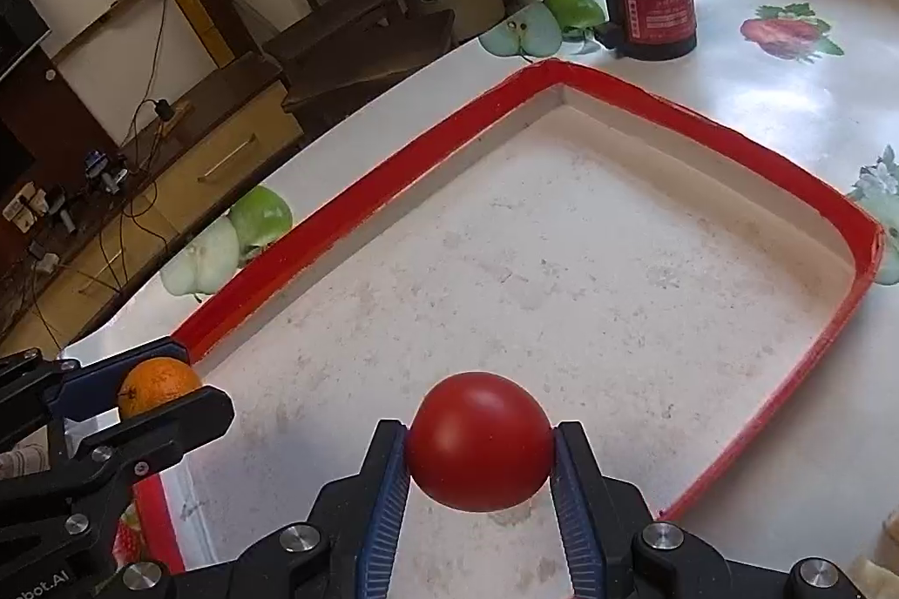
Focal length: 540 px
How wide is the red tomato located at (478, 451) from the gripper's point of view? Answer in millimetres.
Approximately 30 millimeters.
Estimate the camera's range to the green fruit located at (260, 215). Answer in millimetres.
Close to 297 millimeters.
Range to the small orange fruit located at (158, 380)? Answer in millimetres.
Roughly 155 millimeters.
